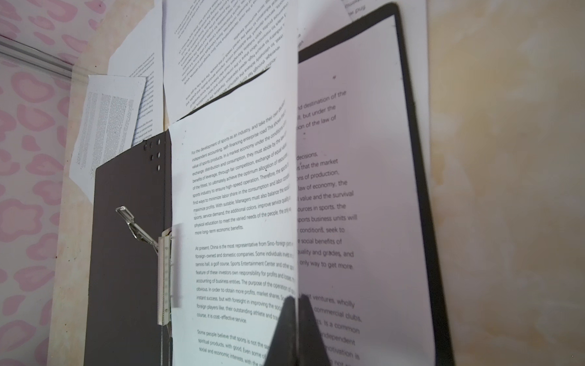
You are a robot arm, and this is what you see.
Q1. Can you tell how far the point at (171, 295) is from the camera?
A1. Somewhere near 20.9 centimetres.

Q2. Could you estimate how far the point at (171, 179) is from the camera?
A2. I'd estimate 22.2 centimetres.

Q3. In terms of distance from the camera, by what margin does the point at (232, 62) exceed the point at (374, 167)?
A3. It's 8.2 centimetres deeper.

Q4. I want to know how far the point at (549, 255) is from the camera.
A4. I'd say 8.3 centimetres.

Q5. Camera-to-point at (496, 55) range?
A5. Estimated at 9.7 centimetres.

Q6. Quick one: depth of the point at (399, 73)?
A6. Roughly 11.5 centimetres.

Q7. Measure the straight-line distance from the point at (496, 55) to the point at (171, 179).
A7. My estimate is 25.2 centimetres.

